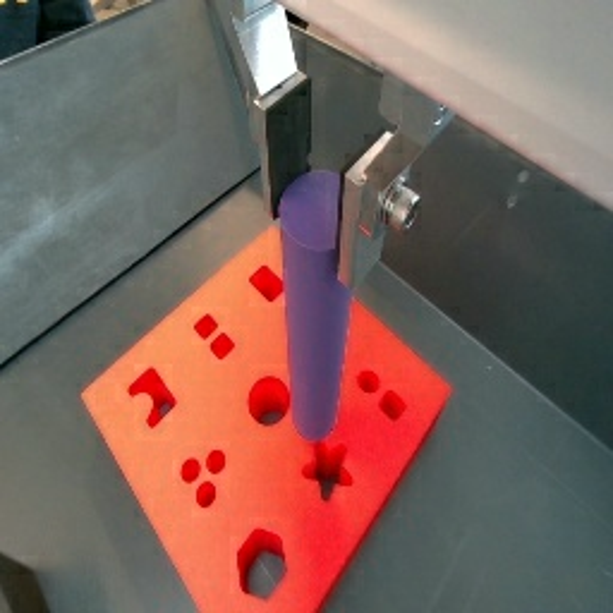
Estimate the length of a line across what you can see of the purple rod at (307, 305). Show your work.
Real size ≈ 2.8 cm
Endpoints: (285, 307), (347, 303)
Apparent size = √((347 - 285)² + (307 - 303)²) = 62 px
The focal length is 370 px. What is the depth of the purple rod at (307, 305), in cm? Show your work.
Depth = focal length · real size / apparent size = 370 · 2.8 / 62 = 16.7 cm
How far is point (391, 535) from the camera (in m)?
0.31
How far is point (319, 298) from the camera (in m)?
0.16
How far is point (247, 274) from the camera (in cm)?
38.4
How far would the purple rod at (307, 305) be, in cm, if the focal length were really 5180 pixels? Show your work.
Depth = focal length · real size / apparent size = 5180 · 2.8 / 62 = 233.9 cm
